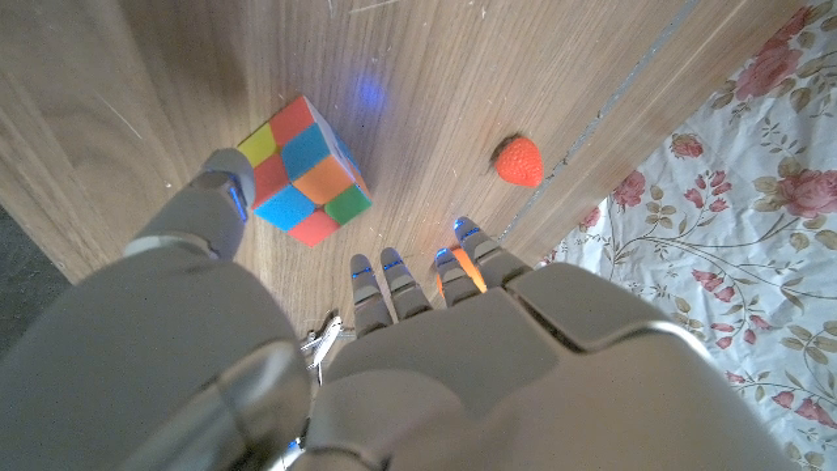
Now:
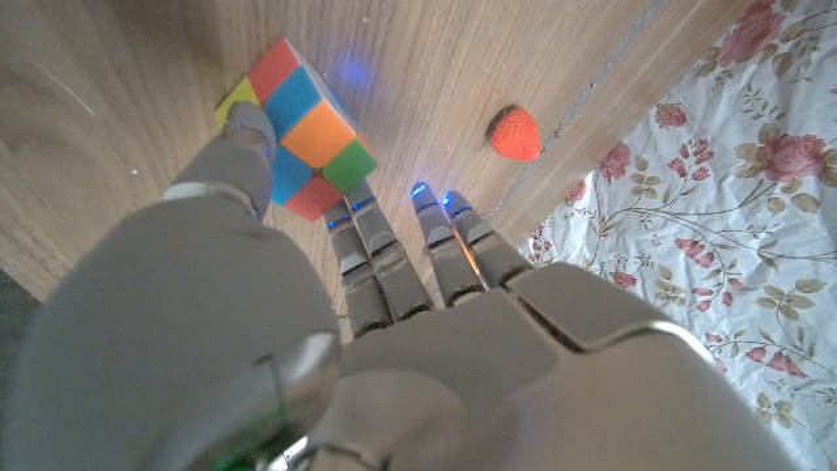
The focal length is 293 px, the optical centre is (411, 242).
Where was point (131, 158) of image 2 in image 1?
[167, 174]
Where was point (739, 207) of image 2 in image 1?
[760, 241]
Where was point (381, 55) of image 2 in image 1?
[387, 89]
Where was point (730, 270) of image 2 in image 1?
[752, 306]
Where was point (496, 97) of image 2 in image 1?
[500, 126]
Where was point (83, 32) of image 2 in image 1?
[138, 73]
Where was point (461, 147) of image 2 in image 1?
[466, 171]
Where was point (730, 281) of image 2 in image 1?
[752, 318]
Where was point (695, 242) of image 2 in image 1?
[713, 275]
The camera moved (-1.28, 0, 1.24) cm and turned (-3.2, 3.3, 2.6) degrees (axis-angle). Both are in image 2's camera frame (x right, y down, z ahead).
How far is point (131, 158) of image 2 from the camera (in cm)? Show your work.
Match in image 1: (167, 174)
Lens distortion: small
With the camera's turn undone = (167, 174) rotated by (3.2, -3.3, -2.6) degrees = (130, 165)
Disparity in y = 165 - 158 = 7 px, too small to triangulate
Depth by eye ≈ 14.1 cm
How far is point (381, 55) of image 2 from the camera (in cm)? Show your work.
Match in image 1: (387, 89)
Lens distortion: small, but non-square pixels can throw off triangulation
Depth by eye ≈ 16.9 cm
